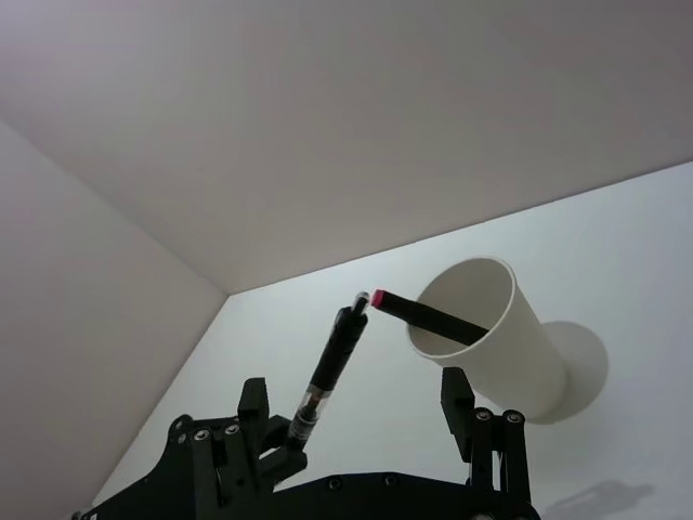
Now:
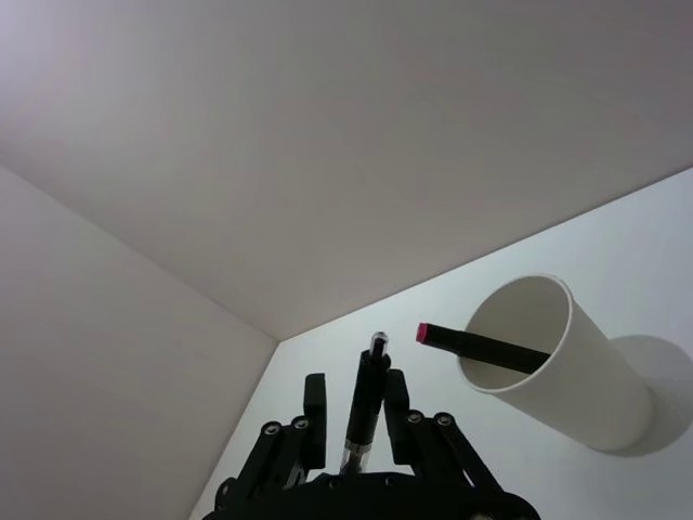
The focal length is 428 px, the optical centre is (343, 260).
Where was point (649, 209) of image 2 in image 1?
[591, 210]
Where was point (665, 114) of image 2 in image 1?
[619, 124]
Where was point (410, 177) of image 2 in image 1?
[381, 149]
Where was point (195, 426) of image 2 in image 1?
[135, 371]
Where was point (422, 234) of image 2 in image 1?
[384, 206]
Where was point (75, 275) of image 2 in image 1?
[15, 204]
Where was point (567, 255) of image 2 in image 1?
[515, 242]
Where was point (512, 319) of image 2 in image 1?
[460, 295]
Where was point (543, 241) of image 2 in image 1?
[495, 226]
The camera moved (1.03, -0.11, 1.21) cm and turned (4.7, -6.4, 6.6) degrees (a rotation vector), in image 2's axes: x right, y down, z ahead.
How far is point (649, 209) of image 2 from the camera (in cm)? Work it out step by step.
In image 1: (591, 210)
Lens distortion: small
Corrected for the turn = (591, 210) rotated by (-4.7, 6.4, -6.6) degrees = (651, 210)
Disparity in x = 651 - 649 = 2 px, too small to triangulate
Depth ~ 38.8 cm
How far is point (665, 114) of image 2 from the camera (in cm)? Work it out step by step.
In image 1: (619, 124)
Lens distortion: small
Corrected for the turn = (619, 124) rotated by (-4.7, 6.4, -6.6) degrees = (666, 117)
Disparity in y = 117 - 114 = 3 px, too small to triangulate
Depth ~ 35.2 cm
